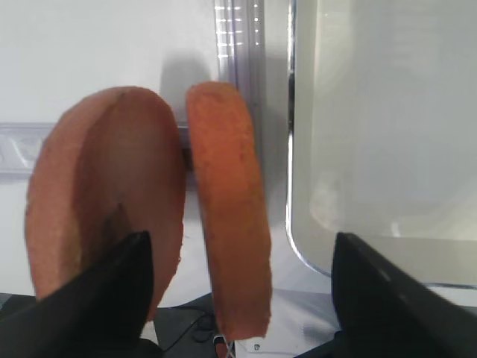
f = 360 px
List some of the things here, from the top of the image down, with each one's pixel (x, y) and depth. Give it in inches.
clear plastic tray: [383, 137], 6.8 in
reddish-brown curved object: [112, 167], 4.6 in
reddish-brown curved object: [227, 171], 3.8 in

